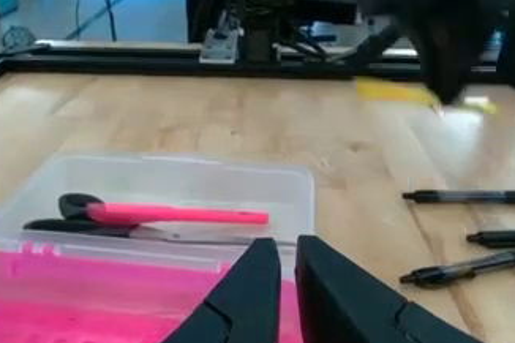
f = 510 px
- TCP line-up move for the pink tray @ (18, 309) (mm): left by 144, down by 135
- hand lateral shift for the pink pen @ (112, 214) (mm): left by 100
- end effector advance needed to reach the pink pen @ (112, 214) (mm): 244
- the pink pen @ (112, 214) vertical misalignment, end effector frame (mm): down by 108
